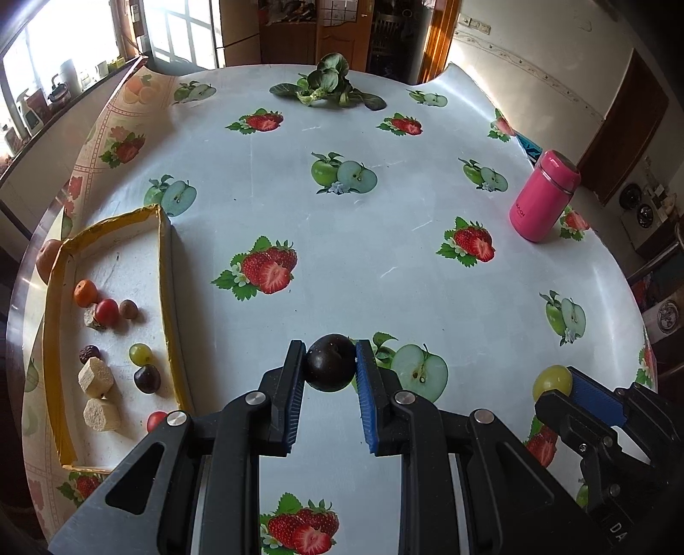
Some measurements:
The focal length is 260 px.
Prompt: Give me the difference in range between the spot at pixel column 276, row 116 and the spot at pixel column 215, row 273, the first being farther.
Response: ~4.2 inches

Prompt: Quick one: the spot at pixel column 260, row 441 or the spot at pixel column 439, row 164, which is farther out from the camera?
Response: The spot at pixel column 439, row 164

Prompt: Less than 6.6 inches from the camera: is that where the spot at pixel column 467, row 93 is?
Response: Nope

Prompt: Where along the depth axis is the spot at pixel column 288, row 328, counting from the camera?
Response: ~9.6 inches

